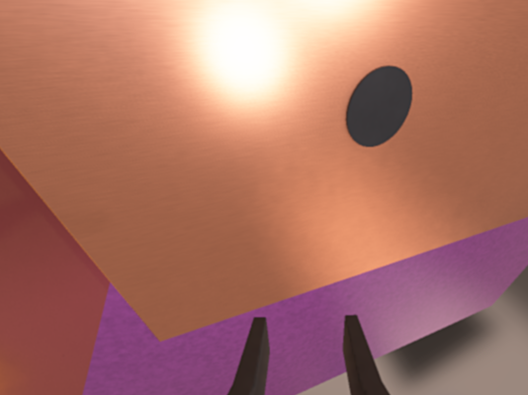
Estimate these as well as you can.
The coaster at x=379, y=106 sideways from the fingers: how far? The lateral shift required before the jaws line up with the coaster at x=379, y=106 is 10.1 cm right.
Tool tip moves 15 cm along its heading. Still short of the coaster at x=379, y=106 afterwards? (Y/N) Y.
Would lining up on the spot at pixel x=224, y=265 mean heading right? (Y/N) N.
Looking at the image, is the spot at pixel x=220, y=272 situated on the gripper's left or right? Horizontally, the spot at pixel x=220, y=272 is offset from the gripper to the left.
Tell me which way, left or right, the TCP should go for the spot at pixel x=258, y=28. Relative to my fingers, the spot at pixel x=258, y=28 is on my left.
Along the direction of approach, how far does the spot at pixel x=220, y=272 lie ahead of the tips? Ignoring sideways offset, the spot at pixel x=220, y=272 is ahead of the fingertips along the tool axis by 25.9 cm.
